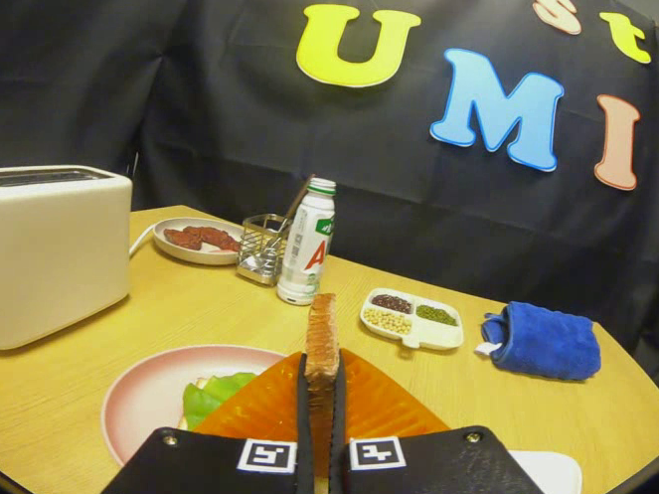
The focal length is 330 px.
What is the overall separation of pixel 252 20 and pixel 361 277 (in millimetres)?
859

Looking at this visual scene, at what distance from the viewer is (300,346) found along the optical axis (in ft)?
1.214

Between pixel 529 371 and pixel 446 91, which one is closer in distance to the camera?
pixel 529 371

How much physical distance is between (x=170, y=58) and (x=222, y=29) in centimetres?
19.8

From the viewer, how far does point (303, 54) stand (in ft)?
2.293

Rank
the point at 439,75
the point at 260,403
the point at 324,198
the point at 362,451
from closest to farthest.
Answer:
1. the point at 362,451
2. the point at 260,403
3. the point at 324,198
4. the point at 439,75

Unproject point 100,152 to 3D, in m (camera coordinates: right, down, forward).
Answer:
(-0.672, -0.305, 0.744)

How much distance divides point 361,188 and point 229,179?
34.6 centimetres

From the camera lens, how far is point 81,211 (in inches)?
9.09

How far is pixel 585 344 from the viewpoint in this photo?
356mm

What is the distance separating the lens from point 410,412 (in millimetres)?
91

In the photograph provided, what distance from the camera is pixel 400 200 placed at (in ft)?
2.435

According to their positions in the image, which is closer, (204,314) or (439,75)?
(204,314)

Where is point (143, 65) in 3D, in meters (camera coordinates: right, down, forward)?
(-0.571, -0.627, 0.722)

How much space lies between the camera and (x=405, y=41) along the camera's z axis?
64.7cm

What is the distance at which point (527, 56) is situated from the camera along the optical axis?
58.9 centimetres

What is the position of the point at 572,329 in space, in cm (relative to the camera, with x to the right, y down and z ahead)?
(38.0, 15.7, 39.1)

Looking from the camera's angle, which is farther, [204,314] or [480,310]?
[480,310]

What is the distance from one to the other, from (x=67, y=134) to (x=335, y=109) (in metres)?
0.730

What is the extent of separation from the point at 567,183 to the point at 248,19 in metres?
1.017

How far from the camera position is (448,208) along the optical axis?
72.5 centimetres

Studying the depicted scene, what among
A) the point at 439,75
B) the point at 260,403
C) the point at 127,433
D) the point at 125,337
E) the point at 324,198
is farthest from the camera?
the point at 439,75

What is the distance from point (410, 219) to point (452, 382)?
48.4 centimetres
